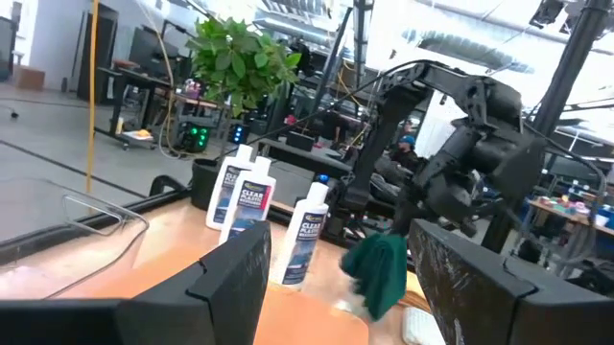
Q: Horizontally in the image, is the small white blue-labelled bottle at (291, 267) on the left or the right of the workstation at (120, 264)?
A: right
Q: With the camera as the reference point, is the workstation at (120, 264) farther or closer than the small white blue-labelled bottle at (291, 267)?
A: closer
Q: For the gripper to avoid the workstation at (120, 264), is the correct image-space direction down or up?
A: up
